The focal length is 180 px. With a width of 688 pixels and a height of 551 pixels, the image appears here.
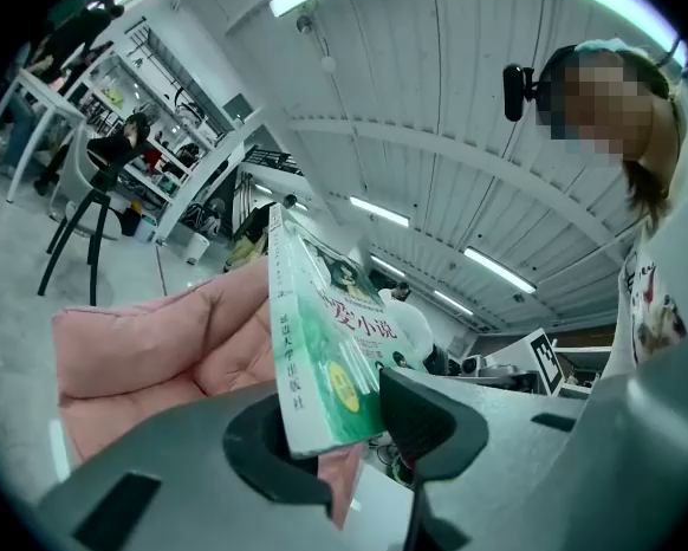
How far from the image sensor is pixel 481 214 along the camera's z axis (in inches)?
73.68

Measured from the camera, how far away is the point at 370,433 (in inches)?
2.65

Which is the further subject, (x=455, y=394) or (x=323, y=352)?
(x=323, y=352)

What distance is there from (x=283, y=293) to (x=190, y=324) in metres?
0.596

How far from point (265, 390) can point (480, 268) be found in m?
3.425

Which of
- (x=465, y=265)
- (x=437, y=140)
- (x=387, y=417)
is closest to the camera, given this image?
(x=387, y=417)

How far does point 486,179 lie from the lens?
4.888ft

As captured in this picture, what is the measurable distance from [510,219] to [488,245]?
0.589 meters

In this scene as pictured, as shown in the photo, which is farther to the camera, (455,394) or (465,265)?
(465,265)

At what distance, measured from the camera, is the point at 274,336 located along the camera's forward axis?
8.3 centimetres

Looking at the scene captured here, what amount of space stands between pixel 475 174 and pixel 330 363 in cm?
235.9

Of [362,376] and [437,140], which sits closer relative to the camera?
[362,376]

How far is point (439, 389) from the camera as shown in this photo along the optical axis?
63mm

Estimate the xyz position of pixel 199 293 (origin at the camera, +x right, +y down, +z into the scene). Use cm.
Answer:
(-48.4, 5.6, 50.8)

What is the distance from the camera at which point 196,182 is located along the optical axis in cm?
237.7

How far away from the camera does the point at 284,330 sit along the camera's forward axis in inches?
3.29

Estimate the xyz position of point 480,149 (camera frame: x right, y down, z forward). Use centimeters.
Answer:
(131.5, -126.2, 128.5)

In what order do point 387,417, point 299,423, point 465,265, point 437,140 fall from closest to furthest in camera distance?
point 299,423
point 387,417
point 437,140
point 465,265

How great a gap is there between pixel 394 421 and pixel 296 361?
0.060 m

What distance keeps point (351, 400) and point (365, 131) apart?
2.678 metres

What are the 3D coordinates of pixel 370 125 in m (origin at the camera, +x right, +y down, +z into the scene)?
(0.304, -1.836, 1.828)

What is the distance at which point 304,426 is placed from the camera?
0.054 meters

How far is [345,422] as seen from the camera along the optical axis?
62mm
